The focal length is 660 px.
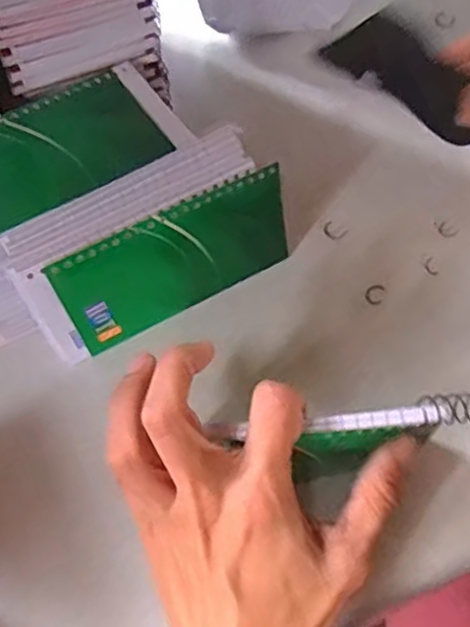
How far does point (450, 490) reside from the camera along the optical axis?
0.334 m

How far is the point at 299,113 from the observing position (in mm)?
455

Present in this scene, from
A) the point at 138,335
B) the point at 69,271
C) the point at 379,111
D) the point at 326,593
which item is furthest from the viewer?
the point at 379,111

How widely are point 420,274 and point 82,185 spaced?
0.203 meters

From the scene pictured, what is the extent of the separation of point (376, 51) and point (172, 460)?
0.285 metres

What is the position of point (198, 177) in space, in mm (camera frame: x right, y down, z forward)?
(-19, -71, 342)

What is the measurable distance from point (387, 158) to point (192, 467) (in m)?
0.261

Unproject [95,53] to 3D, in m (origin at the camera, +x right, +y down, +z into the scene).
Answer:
(-0.081, -0.151, 0.376)

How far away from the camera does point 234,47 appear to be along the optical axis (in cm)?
49.0

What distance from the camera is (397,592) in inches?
12.61

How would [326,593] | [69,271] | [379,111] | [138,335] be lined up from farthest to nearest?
1. [379,111]
2. [138,335]
3. [69,271]
4. [326,593]

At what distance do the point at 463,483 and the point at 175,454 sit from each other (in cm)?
16.2

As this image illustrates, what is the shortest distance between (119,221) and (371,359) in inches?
6.29

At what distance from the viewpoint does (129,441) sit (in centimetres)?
26.3

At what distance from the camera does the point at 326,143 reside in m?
0.440

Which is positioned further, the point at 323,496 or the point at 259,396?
the point at 323,496

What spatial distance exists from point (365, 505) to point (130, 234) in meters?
0.168

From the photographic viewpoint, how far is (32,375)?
37.1cm

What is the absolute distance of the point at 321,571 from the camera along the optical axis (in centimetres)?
26.2

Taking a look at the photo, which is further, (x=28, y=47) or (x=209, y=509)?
(x=28, y=47)

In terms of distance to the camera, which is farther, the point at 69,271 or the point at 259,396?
the point at 69,271

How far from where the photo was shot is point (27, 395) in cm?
36.9

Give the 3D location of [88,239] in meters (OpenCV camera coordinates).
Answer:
(-0.072, -0.037, 0.325)
